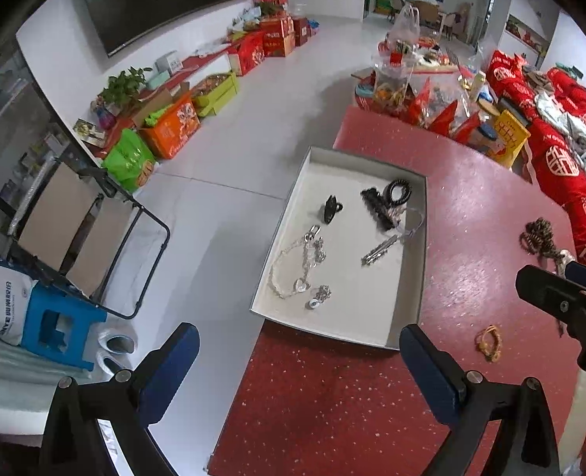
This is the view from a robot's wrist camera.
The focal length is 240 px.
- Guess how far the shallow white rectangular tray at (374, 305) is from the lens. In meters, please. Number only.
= 0.302
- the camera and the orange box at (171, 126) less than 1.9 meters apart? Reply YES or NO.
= YES
